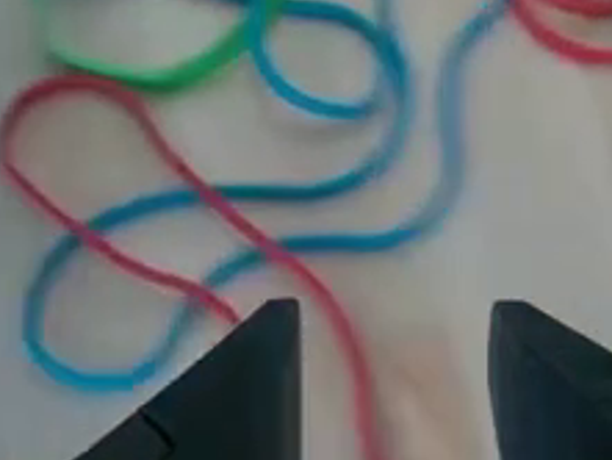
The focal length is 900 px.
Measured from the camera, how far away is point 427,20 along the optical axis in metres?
0.20

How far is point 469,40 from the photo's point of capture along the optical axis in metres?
0.20

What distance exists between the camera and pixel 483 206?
182 mm

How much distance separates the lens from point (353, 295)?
0.17 m

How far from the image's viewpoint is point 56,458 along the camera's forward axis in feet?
0.52

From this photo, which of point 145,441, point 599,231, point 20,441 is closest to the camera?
point 145,441

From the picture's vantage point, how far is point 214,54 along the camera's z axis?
0.615ft

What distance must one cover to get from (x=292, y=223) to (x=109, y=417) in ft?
0.16

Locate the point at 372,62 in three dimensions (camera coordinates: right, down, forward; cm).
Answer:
(1.4, -3.6, 19.3)

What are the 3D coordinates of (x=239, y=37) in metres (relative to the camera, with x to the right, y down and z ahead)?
(-0.014, -0.041, 0.191)

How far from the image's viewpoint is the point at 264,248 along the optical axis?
0.572ft

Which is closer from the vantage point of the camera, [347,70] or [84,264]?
[84,264]

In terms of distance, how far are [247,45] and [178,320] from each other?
0.06m

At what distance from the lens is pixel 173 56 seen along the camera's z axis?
0.19 meters

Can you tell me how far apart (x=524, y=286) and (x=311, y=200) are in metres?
0.04

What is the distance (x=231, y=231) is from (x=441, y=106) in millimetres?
53

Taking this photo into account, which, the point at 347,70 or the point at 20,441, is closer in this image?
the point at 20,441

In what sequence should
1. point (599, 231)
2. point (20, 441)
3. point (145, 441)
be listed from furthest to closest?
1. point (599, 231)
2. point (20, 441)
3. point (145, 441)

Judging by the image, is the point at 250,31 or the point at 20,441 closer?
the point at 20,441

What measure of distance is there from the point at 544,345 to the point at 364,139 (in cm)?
10.0

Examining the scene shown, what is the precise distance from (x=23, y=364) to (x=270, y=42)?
0.272ft

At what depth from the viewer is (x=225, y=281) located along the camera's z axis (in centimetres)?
17.2

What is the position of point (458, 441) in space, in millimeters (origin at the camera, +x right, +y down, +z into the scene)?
(28, 38, 164)
